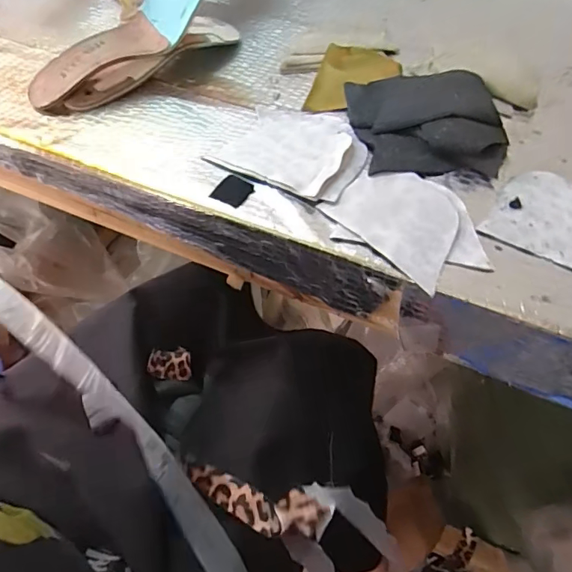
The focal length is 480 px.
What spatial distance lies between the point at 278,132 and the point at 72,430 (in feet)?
1.05

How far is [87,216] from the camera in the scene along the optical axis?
0.51 metres

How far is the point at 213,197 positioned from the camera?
1.343 ft

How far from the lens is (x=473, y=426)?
2.593 feet

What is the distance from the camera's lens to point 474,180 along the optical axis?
1.360 feet

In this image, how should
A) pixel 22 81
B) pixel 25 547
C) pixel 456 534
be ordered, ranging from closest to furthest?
pixel 25 547, pixel 22 81, pixel 456 534

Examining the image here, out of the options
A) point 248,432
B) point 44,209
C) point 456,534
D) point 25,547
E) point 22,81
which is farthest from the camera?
point 44,209

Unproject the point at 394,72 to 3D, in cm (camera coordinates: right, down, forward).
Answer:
(11.4, -22.6, 50.7)

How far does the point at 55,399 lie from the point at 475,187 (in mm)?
410

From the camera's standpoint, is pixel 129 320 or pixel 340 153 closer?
pixel 340 153

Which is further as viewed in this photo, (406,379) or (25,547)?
(406,379)

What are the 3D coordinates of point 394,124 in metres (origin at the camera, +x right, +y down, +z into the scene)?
(0.101, -0.151, 0.449)

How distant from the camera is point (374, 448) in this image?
0.48m

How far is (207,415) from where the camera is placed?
0.46 m

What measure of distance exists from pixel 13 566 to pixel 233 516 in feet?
0.50

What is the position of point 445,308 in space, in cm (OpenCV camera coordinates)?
(11.9, 1.7, 35.9)

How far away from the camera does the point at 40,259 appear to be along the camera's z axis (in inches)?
39.04

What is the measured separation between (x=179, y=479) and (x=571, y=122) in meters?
0.47

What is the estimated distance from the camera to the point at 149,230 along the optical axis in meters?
0.47

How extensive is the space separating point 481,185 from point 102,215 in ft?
1.19

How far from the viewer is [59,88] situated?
0.49m

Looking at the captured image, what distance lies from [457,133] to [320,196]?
137 millimetres

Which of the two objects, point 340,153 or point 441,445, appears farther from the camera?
point 441,445
